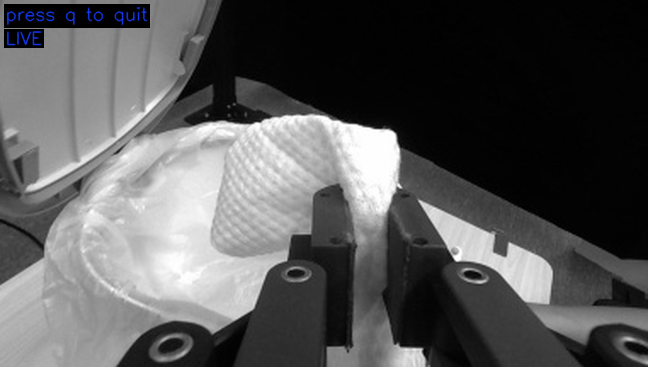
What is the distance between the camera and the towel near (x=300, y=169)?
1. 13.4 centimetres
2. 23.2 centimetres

1

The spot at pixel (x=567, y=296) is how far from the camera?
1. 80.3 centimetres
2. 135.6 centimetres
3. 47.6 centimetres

2

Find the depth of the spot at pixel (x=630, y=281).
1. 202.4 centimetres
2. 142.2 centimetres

2

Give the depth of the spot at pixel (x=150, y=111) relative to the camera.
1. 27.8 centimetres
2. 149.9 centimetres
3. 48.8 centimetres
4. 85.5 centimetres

1

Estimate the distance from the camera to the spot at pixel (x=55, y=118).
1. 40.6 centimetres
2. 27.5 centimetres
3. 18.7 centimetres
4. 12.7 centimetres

3

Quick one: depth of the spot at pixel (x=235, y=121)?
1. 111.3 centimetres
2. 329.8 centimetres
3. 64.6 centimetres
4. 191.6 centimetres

4

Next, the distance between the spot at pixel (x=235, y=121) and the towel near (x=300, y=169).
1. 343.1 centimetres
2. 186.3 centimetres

2

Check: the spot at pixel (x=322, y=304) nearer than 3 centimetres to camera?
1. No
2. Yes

1

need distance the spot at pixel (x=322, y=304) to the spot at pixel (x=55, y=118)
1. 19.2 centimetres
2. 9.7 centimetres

1

